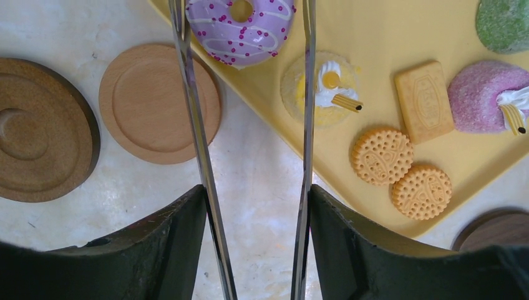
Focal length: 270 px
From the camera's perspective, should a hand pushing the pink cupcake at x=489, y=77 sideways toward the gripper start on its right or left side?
Right
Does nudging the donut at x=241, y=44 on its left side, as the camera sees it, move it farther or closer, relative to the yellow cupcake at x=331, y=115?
Closer
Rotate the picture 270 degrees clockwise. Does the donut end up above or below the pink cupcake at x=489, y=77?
Below
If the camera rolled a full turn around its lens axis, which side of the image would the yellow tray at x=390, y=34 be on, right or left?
Right
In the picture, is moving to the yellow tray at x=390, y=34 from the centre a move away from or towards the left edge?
Away from
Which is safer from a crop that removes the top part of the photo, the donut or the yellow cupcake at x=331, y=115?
The yellow cupcake
